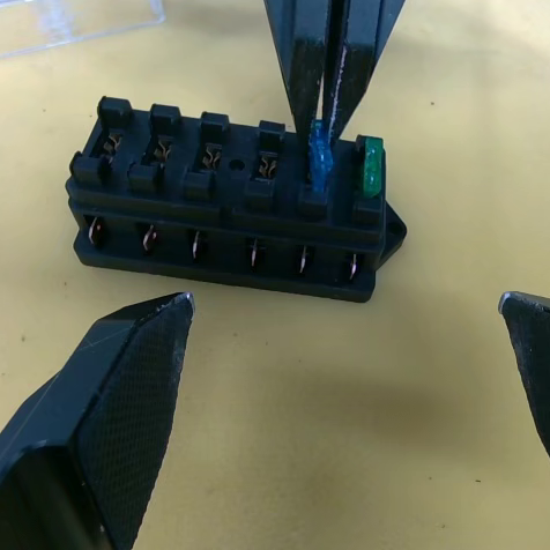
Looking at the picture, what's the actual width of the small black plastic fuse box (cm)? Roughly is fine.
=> 5 centimeters
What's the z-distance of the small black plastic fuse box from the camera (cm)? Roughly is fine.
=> 12 centimeters
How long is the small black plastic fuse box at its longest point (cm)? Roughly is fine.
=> 10 centimeters
